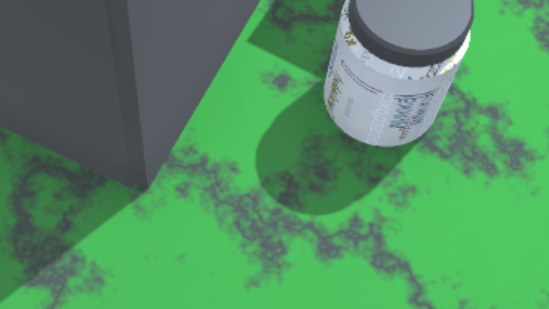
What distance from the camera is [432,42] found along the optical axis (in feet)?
1.49

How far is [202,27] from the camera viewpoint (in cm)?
47.8

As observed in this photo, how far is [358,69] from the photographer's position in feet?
1.56

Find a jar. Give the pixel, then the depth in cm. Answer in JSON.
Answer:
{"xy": [398, 49], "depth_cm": 45.1}

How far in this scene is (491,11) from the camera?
58.8 cm

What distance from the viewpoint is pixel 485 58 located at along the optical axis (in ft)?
1.87

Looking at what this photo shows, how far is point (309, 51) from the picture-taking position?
1.849 ft
